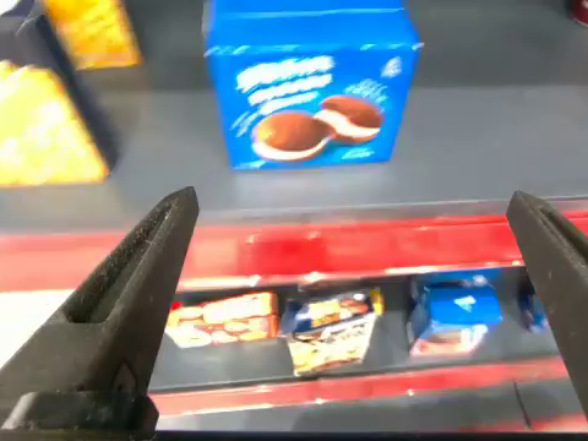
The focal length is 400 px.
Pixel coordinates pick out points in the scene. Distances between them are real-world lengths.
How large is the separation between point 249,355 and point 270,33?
505 mm

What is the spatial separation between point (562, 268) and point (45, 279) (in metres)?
0.29

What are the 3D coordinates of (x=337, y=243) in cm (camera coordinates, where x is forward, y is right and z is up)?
(25.9, 2.9, -1.5)

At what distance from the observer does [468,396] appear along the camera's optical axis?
89.1cm

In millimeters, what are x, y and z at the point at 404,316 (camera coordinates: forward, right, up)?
(637, 181, -156)

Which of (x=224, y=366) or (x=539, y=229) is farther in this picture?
(x=224, y=366)

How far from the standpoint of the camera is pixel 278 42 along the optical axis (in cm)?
21.0

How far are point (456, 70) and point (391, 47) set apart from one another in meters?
0.17

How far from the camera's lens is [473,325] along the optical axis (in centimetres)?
51.4

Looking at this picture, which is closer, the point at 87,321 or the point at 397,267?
the point at 87,321

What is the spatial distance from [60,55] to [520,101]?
32.6 cm

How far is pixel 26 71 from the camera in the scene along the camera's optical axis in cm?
21.1

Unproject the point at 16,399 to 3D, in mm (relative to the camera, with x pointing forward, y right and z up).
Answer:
(65, -44, -28)

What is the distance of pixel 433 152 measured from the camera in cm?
28.5

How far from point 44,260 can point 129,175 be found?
73 mm

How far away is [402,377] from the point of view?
1.960 feet

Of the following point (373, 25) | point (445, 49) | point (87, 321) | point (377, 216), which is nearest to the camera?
point (87, 321)

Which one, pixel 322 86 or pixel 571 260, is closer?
pixel 571 260

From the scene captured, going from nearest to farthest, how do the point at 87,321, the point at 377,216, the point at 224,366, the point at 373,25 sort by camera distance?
the point at 87,321 < the point at 373,25 < the point at 377,216 < the point at 224,366

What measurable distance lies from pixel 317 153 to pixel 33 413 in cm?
22.6

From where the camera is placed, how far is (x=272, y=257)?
26.2 centimetres

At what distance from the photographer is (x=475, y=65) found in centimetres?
34.8

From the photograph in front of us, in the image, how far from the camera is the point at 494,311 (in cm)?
50.8
